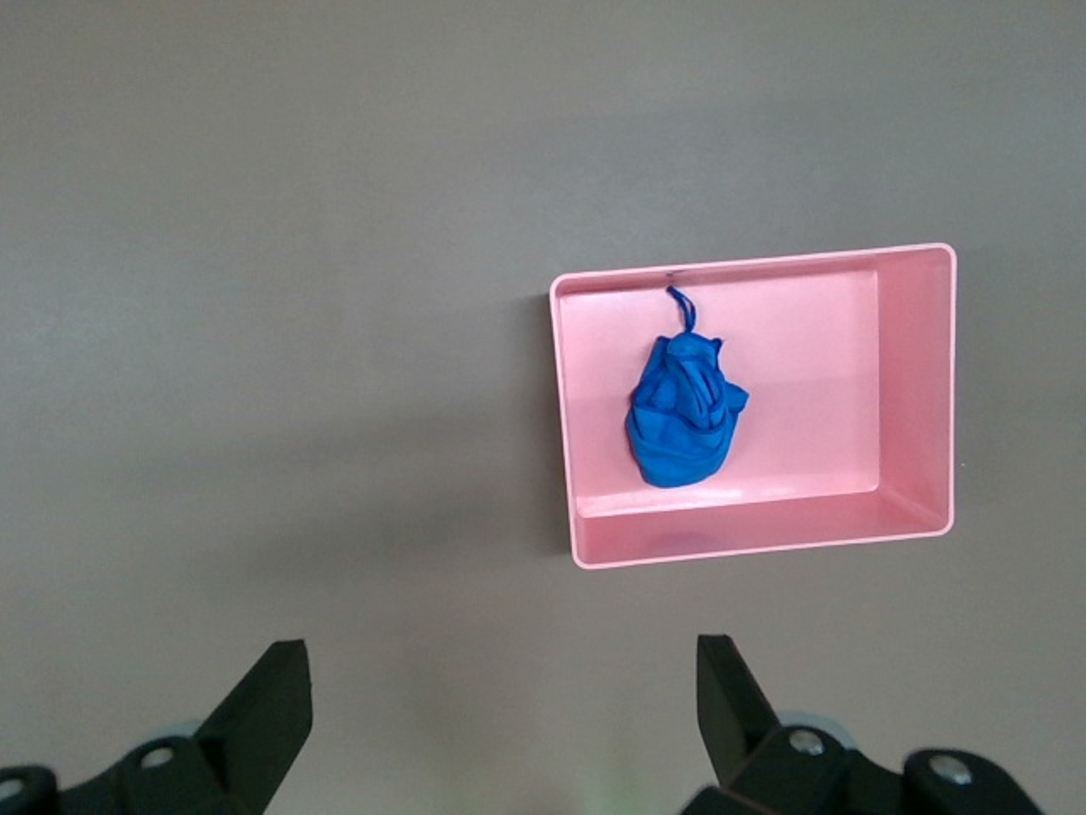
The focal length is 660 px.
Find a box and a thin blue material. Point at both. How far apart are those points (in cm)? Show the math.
Box: pixel (839, 338), depth ≈ 61.1 cm
Thin blue material: pixel (684, 406), depth ≈ 58.4 cm
Offset in the image plane ≈ 16.3 cm
Depth offset = 61.1 − 58.4 = 2.7 cm
Distance = √(offset in the image plane² + depth offset²) = √(16.3² + 2.7²) = 16.5 cm
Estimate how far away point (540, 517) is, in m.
0.636
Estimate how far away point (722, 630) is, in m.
0.659
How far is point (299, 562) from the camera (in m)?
0.639
